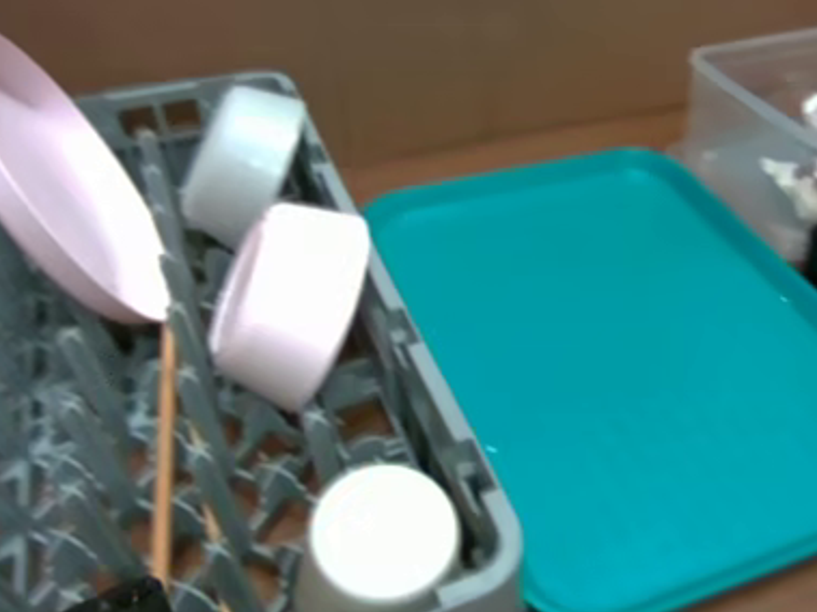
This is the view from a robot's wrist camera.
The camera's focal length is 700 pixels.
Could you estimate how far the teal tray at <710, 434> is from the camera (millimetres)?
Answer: Close to 441 millimetres.
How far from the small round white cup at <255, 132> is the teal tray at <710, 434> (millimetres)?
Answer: Around 349 millimetres, point to point.
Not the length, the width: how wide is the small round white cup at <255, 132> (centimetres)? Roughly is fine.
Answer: 6 centimetres or so.
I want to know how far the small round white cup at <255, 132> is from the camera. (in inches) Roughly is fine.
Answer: 18 inches or so.
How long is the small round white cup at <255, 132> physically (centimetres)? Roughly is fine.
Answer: 10 centimetres.
